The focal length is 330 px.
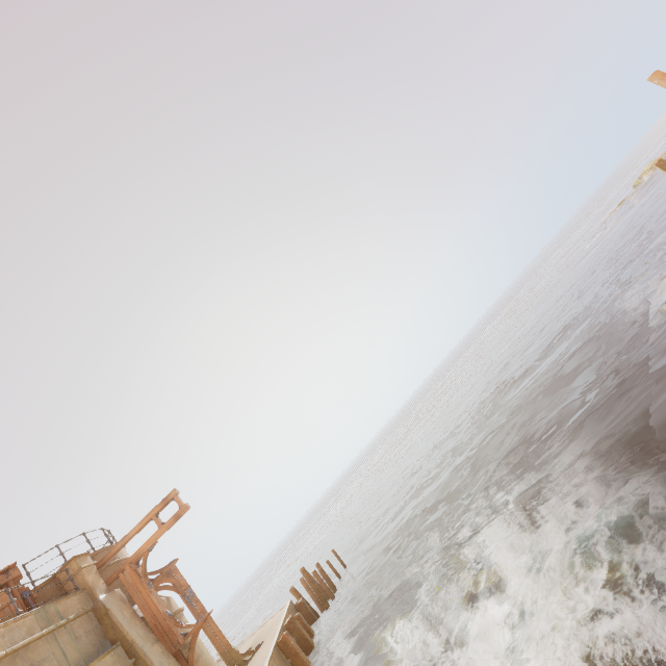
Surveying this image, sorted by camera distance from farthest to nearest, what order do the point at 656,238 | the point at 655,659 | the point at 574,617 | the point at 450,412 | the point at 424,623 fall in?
the point at 450,412, the point at 656,238, the point at 424,623, the point at 574,617, the point at 655,659

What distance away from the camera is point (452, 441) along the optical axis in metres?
25.7

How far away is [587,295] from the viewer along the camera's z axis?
24.6 m

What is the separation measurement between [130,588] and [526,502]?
1399 cm

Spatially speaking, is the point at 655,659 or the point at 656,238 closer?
the point at 655,659

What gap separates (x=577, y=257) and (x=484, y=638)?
56.3 metres

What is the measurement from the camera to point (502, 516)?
35.4 feet

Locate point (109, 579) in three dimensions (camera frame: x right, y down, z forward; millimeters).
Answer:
(-8232, 9077, 12281)

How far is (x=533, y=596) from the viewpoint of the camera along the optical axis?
6.27 metres

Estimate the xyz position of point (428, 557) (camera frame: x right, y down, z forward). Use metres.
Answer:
(3.79, 8.93, 13.27)

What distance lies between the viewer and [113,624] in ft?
35.2

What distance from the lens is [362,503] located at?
143 feet

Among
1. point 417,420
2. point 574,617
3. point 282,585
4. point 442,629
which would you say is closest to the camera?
point 574,617

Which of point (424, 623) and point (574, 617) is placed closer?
point (574, 617)

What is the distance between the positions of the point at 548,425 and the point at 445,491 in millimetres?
7111

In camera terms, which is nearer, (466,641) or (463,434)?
(466,641)

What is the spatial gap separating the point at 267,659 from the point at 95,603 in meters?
5.96

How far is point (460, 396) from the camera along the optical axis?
4122 centimetres

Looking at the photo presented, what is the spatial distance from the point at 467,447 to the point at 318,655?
507 inches

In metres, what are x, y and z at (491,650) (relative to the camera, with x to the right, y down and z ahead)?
(2.95, 5.90, 6.18)

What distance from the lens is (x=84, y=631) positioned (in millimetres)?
10156

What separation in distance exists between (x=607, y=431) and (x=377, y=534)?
61.4 ft

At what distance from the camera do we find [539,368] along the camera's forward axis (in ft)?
66.9
